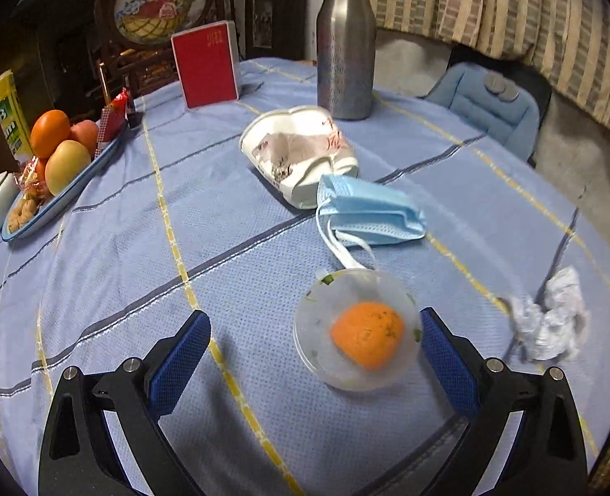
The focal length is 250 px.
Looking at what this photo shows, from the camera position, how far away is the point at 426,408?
98 mm

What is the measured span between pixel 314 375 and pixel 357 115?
289 millimetres

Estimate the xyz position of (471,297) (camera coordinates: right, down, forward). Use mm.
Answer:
(106, 33, 134)

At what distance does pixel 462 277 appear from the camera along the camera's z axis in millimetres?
144

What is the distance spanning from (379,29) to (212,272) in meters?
1.383

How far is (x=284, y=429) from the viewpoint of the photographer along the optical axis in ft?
0.322

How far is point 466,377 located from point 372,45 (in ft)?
1.073

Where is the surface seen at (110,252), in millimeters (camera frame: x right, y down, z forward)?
(-166, 5, 169)

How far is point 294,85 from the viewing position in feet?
1.256

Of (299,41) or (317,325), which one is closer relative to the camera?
(317,325)

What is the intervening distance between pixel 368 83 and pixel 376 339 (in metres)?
0.293

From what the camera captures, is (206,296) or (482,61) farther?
(482,61)

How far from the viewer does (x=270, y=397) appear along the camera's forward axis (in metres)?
0.109

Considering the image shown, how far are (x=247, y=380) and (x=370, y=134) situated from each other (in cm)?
26.6

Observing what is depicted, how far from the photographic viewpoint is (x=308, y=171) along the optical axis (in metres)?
0.167

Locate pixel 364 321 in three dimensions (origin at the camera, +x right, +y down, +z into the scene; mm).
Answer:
(25, 31, 102)

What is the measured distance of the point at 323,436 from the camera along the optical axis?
95 millimetres

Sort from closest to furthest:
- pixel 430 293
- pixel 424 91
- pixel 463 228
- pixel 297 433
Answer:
pixel 297 433
pixel 430 293
pixel 463 228
pixel 424 91

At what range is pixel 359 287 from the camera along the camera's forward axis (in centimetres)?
11.3

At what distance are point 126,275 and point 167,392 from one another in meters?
0.127

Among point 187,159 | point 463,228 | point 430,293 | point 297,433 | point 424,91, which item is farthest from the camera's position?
point 424,91

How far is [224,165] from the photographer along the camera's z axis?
23.2cm
